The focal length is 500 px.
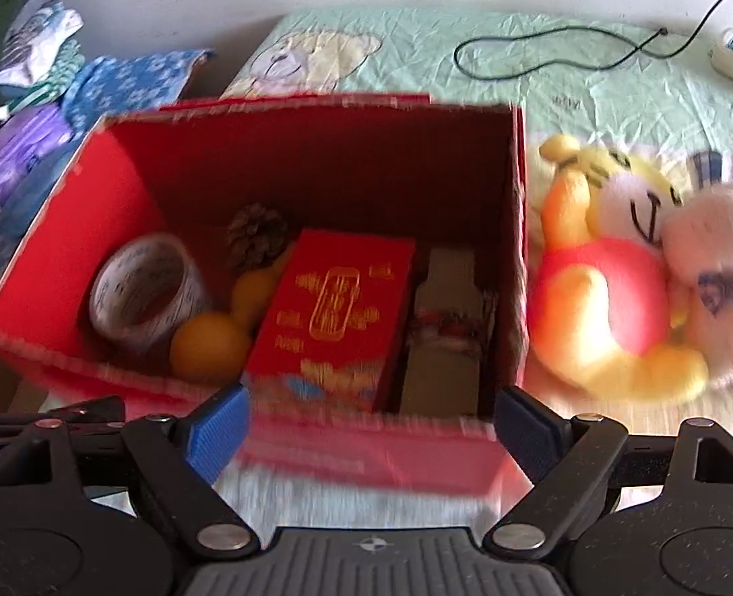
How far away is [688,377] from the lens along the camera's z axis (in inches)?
9.57

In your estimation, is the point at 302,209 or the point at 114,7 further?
the point at 114,7

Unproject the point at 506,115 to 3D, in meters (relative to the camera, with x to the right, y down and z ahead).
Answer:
(0.082, -0.105, 0.271)

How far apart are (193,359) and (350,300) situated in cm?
10.5

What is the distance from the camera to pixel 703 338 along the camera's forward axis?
24.9 centimetres

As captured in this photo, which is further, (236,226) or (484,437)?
(236,226)

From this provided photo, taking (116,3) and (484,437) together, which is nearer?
(484,437)

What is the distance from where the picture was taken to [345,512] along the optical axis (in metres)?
0.288

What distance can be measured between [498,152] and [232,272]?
8.80 inches

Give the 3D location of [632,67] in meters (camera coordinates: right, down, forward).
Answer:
(0.311, -0.265, 0.482)

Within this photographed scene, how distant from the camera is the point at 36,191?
1.602 ft

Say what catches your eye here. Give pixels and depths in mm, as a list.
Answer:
- orange gourd (214, 342): 299 mm
- pine cone (258, 233): 366 mm
- red gift box (336, 313): 310 mm
- red cardboard box (57, 207): 292 mm
- tan flat packet (447, 330): 308 mm

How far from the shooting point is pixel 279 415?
19.2 cm

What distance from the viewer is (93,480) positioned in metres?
0.082

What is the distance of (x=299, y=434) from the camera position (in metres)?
0.211

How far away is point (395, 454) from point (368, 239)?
163 millimetres

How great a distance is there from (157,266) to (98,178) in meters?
0.084

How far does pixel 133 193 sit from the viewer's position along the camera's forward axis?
37.5cm
